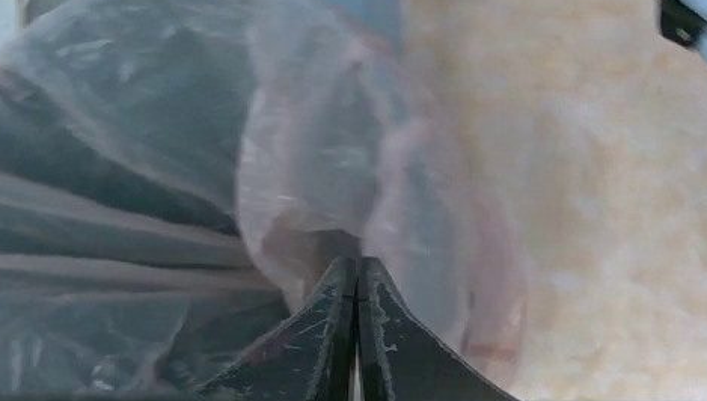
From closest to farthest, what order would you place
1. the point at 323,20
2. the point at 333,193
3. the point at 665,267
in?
the point at 323,20 → the point at 333,193 → the point at 665,267

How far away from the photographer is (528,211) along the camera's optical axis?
0.48 m

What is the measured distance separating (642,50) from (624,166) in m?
0.09

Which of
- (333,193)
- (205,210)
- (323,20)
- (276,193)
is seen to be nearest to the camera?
(323,20)

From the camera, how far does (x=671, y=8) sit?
0.31 metres

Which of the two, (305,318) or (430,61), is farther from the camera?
(430,61)

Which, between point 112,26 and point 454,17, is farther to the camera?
point 454,17

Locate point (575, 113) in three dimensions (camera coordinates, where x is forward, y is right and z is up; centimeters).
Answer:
(48.9, 16.9, 6.6)

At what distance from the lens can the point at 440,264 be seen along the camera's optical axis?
0.23 meters

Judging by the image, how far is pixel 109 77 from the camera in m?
0.32

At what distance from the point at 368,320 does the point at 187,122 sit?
26.1 centimetres

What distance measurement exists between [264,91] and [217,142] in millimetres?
63

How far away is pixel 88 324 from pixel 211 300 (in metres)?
0.07

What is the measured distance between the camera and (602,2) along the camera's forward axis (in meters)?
0.50

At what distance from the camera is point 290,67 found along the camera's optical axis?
0.28 metres

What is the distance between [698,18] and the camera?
0.31m

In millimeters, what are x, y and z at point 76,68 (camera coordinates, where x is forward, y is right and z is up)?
(309, -131, 62)

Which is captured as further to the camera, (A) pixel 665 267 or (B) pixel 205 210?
(A) pixel 665 267

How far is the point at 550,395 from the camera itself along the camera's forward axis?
452 mm

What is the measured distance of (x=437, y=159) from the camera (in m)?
0.23

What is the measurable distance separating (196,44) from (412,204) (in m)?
0.15

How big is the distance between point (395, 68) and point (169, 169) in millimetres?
167

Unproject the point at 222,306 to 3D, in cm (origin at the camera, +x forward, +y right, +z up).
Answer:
(38.2, -7.6, -6.1)
